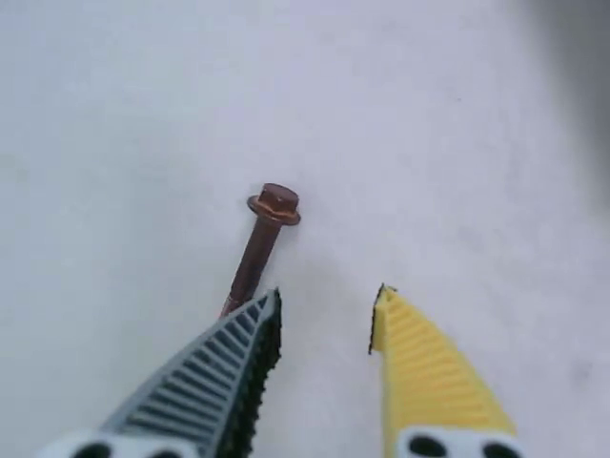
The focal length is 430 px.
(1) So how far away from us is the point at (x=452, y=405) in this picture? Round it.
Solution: 8 cm.
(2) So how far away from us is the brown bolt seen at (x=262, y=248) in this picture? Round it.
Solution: 17 cm.
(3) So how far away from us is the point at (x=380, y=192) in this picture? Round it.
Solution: 16 cm.
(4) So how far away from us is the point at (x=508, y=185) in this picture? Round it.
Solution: 15 cm.
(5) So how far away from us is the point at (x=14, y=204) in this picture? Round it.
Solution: 24 cm.
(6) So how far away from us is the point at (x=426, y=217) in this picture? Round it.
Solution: 16 cm.
